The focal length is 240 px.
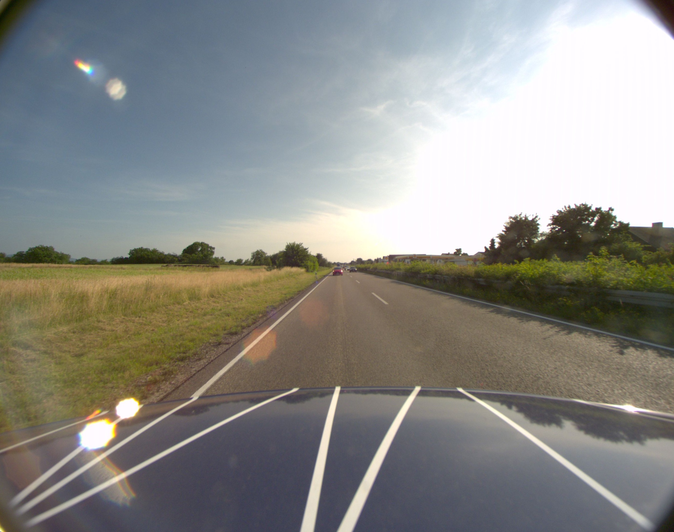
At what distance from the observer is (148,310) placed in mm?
8497

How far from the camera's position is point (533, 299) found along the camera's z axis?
7.94 meters

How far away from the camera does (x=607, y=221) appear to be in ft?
77.5

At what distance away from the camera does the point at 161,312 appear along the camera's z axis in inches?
350

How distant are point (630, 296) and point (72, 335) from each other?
1353cm

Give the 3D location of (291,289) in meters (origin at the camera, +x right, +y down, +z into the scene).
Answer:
(-3.52, 1.57, 17.73)

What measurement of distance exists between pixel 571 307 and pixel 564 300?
291 millimetres

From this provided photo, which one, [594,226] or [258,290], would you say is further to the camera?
[594,226]

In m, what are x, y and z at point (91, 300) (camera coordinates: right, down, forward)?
(-8.69, 1.13, 8.35)

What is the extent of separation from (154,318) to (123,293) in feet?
17.0

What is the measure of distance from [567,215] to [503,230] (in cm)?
925

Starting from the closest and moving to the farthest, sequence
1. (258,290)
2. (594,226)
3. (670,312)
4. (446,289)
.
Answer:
(670,312)
(446,289)
(258,290)
(594,226)

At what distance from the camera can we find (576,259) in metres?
25.2

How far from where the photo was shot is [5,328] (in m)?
6.20

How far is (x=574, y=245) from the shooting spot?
2619cm

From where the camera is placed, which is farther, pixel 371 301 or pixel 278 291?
pixel 278 291

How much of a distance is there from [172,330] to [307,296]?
7025 mm

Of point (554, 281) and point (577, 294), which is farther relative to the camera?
point (554, 281)

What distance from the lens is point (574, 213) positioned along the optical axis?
26.1 metres

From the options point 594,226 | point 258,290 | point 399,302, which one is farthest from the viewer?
point 594,226

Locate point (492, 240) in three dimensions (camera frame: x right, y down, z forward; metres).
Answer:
(27.66, -4.96, 42.36)

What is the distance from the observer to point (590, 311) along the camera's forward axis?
20.4ft

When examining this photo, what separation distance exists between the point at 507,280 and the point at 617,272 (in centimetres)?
290
